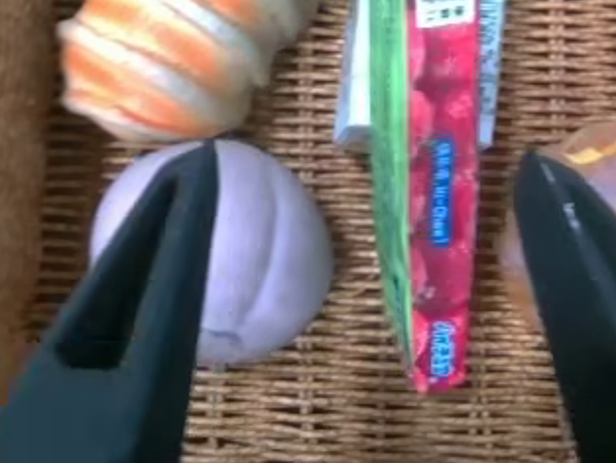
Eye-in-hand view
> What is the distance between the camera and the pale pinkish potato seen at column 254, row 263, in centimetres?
around 16.7 cm
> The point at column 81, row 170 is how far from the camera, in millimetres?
around 221 mm
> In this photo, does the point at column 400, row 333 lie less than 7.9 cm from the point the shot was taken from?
no
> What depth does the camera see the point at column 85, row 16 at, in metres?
around 0.190 m
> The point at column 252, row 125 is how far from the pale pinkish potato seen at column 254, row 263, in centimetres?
around 7.1 cm
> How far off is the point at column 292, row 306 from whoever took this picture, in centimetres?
around 17.6 cm
